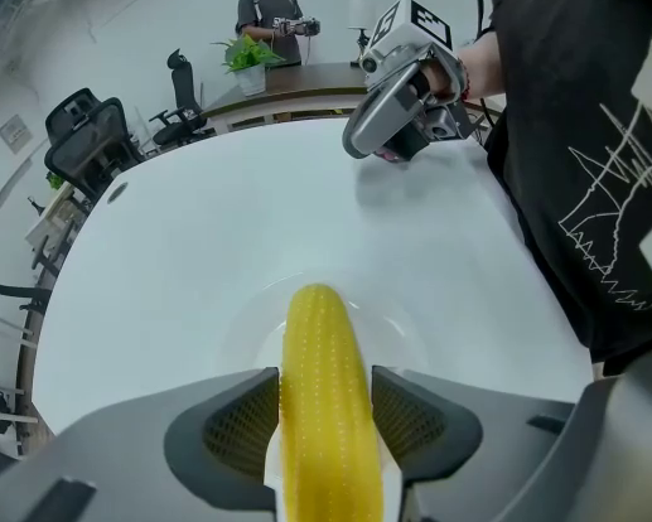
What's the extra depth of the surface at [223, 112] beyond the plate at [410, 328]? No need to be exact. 16 inches
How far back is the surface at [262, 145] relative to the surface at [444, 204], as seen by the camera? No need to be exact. 4 inches
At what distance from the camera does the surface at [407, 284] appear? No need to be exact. 6 inches
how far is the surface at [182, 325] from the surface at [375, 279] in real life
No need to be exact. 7 inches
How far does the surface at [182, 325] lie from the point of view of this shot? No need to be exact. 6 inches
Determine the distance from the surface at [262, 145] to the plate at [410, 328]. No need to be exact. 14 inches
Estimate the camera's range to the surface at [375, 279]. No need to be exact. 6 inches
